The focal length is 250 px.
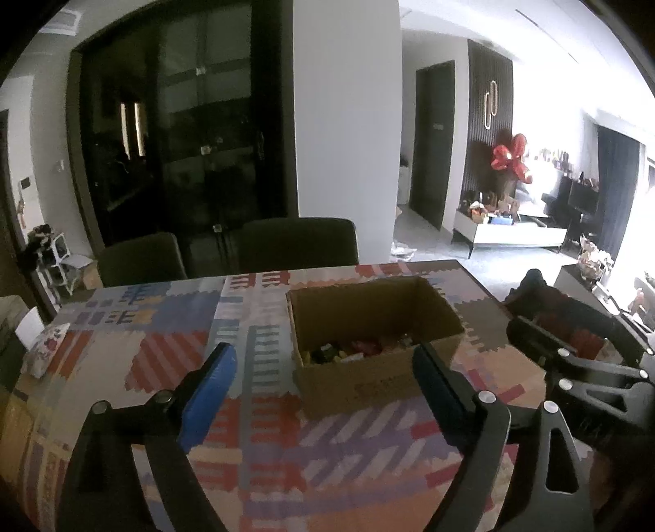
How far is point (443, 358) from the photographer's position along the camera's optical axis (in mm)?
319

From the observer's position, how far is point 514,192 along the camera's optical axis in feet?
6.937

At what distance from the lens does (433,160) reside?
9.110ft

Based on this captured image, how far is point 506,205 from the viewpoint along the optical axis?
2096 millimetres

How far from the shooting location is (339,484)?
0.859 ft

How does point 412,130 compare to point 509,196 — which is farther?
point 412,130

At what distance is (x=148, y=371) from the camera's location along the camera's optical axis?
40.4 centimetres

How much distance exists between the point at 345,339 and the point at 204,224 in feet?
4.485

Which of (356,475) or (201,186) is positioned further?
(201,186)

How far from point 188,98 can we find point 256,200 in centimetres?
78.9

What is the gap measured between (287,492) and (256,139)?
4.861 feet

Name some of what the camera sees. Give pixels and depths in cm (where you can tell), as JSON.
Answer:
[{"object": "table", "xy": [262, 463], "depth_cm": 28.8}, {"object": "open cardboard box", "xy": [371, 381], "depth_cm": 31.0}, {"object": "tissue box", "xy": [41, 352]}]

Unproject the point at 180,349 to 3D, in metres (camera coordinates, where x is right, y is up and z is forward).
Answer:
(-0.311, -0.154, 0.465)

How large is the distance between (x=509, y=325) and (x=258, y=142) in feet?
4.742

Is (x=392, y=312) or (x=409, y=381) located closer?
(x=409, y=381)

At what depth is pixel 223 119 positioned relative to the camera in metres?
1.124

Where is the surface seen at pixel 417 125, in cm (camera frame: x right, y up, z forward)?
(129.2, 212.2, 285.7)

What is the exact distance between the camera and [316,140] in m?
1.191
